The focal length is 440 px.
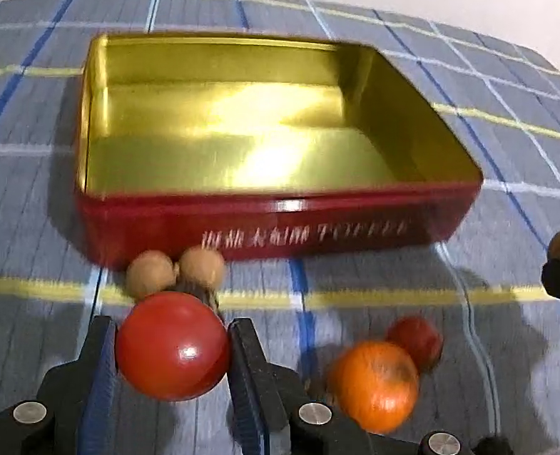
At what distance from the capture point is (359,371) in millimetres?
174

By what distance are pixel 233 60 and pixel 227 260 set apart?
0.183 meters

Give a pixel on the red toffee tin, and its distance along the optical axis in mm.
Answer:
(275, 225), 216 mm

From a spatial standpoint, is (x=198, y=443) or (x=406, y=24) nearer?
(x=198, y=443)

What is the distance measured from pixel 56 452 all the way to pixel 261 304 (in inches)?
6.22

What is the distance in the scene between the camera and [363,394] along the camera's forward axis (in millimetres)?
170

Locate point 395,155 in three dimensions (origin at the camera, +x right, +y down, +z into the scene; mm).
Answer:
(92, -54, 333)

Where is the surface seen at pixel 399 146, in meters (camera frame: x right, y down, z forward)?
(0.098, -0.063, 0.342)

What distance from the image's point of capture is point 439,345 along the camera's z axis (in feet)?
0.656

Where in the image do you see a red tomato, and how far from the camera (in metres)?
(172,346), 0.103 metres

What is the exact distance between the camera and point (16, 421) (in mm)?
64

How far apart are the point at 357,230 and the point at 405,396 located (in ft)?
0.317

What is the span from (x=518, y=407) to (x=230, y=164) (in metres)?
0.236

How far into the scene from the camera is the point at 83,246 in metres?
0.215

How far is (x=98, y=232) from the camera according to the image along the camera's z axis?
0.189 meters

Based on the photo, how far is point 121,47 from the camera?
0.954 ft

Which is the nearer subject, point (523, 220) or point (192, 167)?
point (192, 167)

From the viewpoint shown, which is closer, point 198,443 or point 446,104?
point 198,443

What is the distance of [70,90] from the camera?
30.9 cm
